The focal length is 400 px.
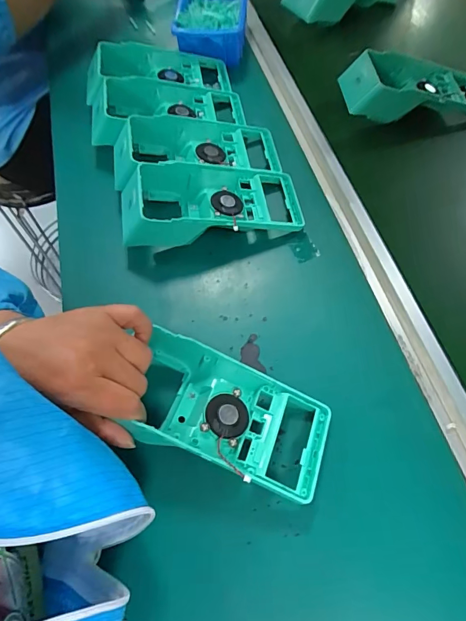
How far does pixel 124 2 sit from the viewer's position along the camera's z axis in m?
0.676

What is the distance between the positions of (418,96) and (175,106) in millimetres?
302

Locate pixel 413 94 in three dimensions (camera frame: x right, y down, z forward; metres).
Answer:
(0.218, -0.262, 0.482)

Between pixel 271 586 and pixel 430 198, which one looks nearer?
pixel 271 586

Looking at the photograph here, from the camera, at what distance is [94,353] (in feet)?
0.875

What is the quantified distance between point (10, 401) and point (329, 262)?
0.310 meters

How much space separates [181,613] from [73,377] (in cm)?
18.5

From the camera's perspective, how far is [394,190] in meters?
0.604

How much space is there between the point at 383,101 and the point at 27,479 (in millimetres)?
530

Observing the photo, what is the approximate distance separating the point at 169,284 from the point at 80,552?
243 millimetres

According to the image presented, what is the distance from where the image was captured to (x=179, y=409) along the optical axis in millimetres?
332

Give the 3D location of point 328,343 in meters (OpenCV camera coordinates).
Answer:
(0.089, 0.031, 0.370)

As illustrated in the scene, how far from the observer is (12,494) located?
20.8cm

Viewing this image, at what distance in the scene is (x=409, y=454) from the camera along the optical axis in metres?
0.323

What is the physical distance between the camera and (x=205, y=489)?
0.309 meters

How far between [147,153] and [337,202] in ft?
0.776

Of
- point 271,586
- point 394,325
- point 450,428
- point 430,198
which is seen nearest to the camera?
point 271,586

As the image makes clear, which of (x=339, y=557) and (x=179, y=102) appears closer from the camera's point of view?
(x=339, y=557)

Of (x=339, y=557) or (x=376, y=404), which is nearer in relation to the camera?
(x=339, y=557)

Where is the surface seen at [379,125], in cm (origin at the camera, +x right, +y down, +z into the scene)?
(19.0, -24.0, 51.6)

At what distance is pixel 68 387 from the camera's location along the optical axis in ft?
0.830

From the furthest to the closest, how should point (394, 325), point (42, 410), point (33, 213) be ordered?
1. point (33, 213)
2. point (394, 325)
3. point (42, 410)

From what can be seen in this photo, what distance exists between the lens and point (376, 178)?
0.586 m
